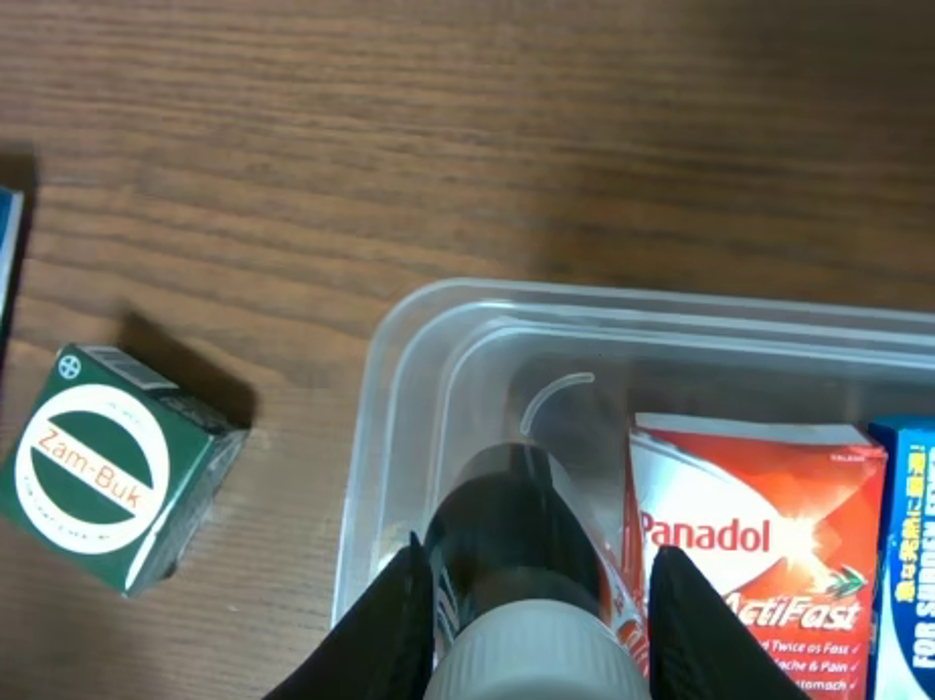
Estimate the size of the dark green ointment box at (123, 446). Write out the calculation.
Physical span ≈ 6.5 cm
Edge pixels: (61, 550), (165, 379)
Span in the image = √((165 - 61)² + (550 - 379)²) = 200 px
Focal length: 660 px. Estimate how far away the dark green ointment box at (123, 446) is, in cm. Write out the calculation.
Depth = focal length · physical span / span in the image = 660 · 6.5 / 200 = 21.4 cm
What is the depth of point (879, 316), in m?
0.215
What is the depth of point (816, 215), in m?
0.219
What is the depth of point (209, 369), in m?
0.242
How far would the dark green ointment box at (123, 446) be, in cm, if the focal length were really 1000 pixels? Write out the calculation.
Depth = focal length · physical span / span in the image = 1000 · 6.5 / 200 = 32.5 cm
